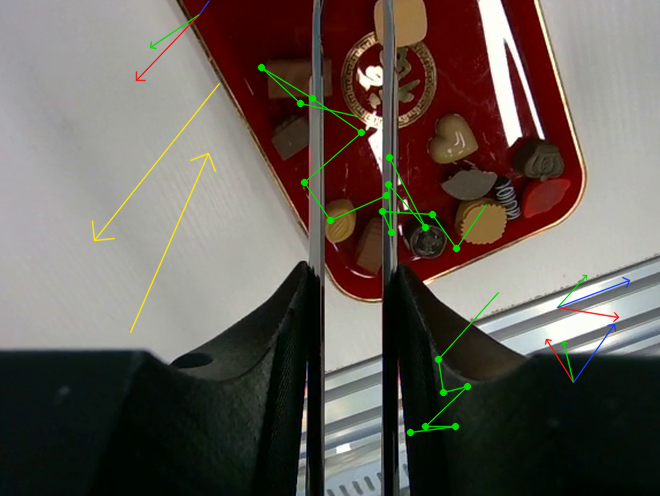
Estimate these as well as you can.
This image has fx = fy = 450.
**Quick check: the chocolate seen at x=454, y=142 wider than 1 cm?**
Yes.

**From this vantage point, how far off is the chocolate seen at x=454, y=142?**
Approximately 26.3 cm.

